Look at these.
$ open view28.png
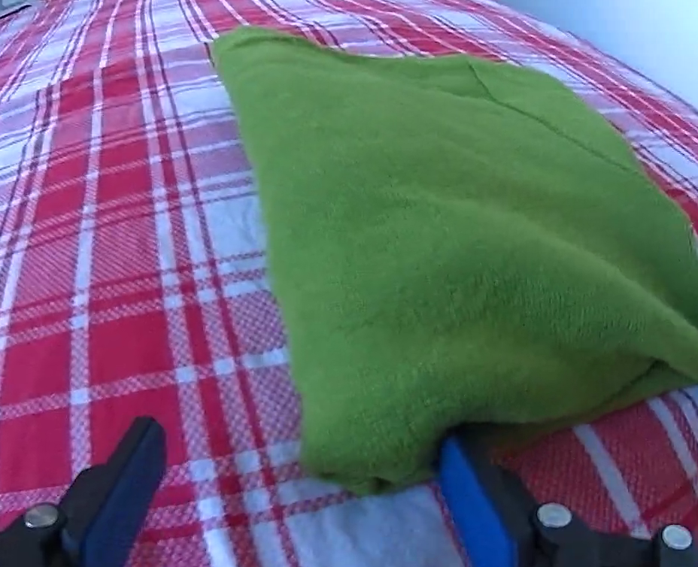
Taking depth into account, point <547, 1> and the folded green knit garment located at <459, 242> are 1.897 metres apart.
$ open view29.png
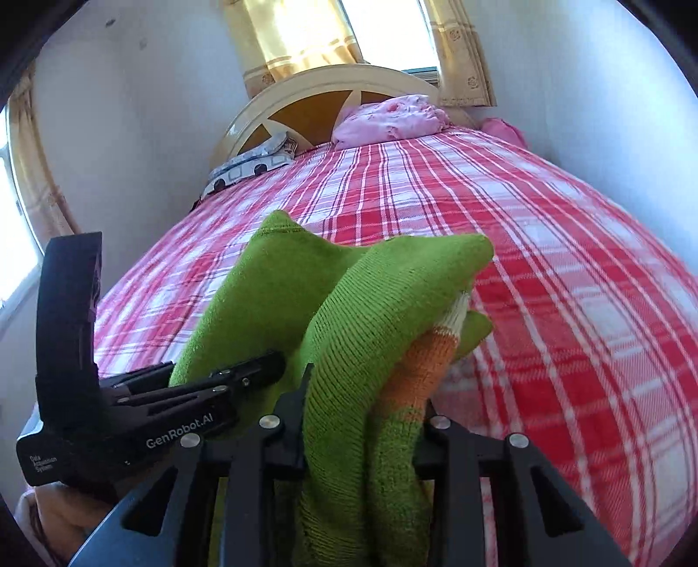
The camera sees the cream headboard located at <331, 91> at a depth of 1.231 metres.
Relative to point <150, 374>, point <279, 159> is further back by 1.139 metres.
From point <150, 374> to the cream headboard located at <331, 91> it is 1.686 metres.
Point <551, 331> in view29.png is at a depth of 0.176 metres.
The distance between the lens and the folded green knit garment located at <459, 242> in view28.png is 0.126 metres.
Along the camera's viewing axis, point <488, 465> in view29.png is 0.062 metres out.
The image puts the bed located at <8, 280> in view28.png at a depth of 0.183 metres.
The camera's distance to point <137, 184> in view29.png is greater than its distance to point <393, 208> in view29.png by 0.944 metres.
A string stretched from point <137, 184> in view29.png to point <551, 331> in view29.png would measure 2.297 metres.
